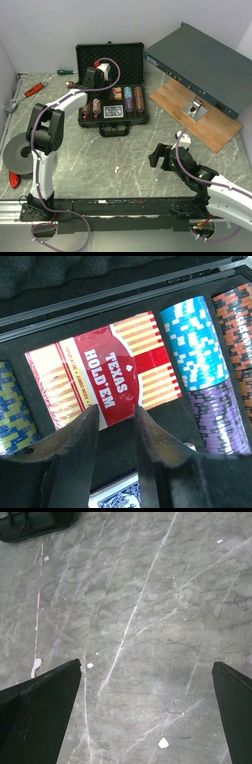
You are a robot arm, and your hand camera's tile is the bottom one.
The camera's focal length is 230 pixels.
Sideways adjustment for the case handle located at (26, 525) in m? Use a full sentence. In the left-right direction, the case handle located at (26, 525) is displaced from the claw by 0.140 meters left.
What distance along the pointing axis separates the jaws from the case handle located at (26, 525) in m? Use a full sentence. In the pointing direction, the distance still to close between the jaws and the case handle located at (26, 525) is 0.181 meters.
